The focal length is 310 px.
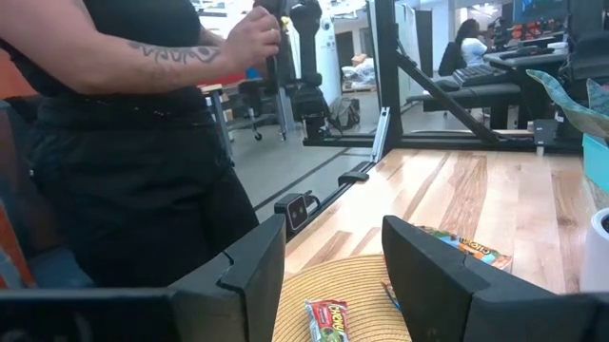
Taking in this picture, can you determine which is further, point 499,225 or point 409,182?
point 409,182

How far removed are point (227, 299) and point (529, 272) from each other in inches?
15.05

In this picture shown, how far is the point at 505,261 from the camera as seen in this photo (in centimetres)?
32.9

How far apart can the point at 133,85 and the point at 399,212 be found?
18.05 inches

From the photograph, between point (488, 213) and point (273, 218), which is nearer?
point (273, 218)

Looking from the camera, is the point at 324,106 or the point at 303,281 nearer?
the point at 303,281

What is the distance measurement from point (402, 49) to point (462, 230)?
0.492 metres

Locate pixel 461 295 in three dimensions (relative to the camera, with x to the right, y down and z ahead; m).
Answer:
(0.031, 0.024, 0.061)

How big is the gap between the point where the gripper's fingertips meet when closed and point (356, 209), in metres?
0.422

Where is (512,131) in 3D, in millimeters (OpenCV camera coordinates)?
(491, -100, 727)

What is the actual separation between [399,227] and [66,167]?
562mm

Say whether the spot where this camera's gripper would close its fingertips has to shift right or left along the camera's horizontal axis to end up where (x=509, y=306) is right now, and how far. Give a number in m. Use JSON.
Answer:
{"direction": "right", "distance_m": 0.022}

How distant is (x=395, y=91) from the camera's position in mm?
763

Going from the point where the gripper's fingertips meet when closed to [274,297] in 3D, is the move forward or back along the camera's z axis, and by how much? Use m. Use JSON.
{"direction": "back", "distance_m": 0.023}

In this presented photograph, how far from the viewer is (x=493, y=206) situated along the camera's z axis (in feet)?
1.521

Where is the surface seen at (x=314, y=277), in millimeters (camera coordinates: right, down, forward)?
(11, 123, 364)

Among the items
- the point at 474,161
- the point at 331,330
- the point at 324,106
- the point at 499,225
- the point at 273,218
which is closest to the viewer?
the point at 273,218

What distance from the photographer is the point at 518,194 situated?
0.489 meters

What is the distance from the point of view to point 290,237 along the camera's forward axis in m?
0.457

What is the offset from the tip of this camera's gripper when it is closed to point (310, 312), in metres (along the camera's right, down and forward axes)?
(-0.006, 0.112, 0.181)

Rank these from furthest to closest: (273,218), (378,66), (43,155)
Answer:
1. (378,66)
2. (43,155)
3. (273,218)

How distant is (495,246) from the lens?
1.235 ft

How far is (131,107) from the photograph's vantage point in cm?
51.7

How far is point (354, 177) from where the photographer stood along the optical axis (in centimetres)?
64.7

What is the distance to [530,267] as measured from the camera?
332 millimetres

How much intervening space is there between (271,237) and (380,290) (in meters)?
0.281

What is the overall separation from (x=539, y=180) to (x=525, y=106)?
0.622 meters
